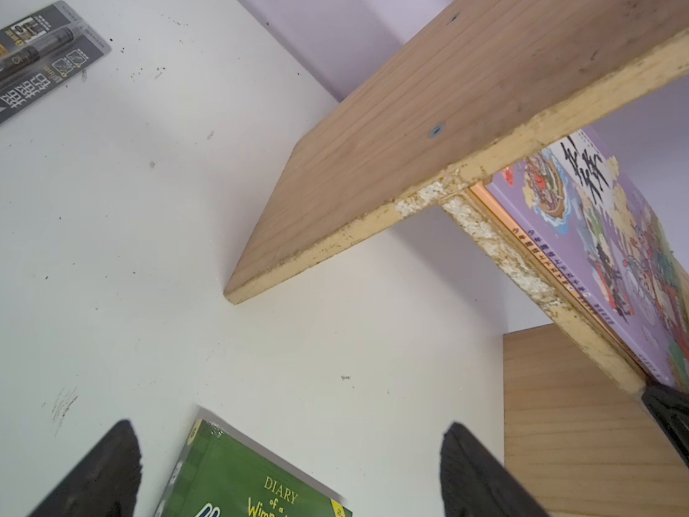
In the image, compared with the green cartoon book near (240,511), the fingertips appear higher.
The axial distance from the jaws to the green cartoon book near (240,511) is 9.9 cm.
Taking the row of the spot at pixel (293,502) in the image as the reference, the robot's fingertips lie above it.
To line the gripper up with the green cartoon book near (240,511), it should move 3.4 cm left and 21.2 cm down.
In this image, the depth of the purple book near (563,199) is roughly 23.9 cm.
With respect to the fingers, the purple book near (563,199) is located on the right.
